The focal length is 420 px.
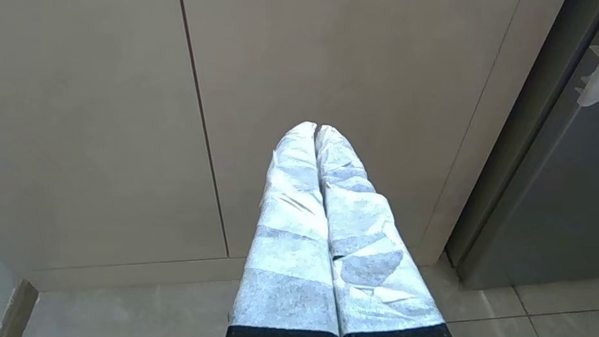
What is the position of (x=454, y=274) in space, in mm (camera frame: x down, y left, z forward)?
(282, -414, 1152)

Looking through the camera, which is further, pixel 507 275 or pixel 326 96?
pixel 507 275

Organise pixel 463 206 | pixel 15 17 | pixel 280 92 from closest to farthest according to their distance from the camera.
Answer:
1. pixel 15 17
2. pixel 280 92
3. pixel 463 206

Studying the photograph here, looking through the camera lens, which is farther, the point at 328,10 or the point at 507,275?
the point at 507,275

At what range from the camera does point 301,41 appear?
0.597m

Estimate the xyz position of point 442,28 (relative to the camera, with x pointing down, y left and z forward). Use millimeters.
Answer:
(-202, -204, 612)

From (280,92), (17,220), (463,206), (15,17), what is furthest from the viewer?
(463,206)

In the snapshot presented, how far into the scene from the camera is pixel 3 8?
508 mm

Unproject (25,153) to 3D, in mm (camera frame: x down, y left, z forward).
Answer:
(-25, 470, 692)

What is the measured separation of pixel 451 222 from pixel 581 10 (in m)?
0.527

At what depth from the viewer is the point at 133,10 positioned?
53.3 cm

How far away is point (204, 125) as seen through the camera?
698 millimetres

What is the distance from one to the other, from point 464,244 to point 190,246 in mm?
653

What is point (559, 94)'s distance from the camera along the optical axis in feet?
2.269

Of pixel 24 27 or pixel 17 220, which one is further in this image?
pixel 17 220

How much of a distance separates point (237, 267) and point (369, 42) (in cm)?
66.7

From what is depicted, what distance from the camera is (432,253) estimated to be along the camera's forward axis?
43.79 inches

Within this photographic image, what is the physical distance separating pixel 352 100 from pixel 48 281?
2.887 ft

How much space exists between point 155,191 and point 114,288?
0.434 metres

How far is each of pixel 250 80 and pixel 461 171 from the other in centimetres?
48.6

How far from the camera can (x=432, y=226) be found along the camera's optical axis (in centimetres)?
101.0

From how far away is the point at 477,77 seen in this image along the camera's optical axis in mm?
690

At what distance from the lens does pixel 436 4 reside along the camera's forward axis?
581 millimetres
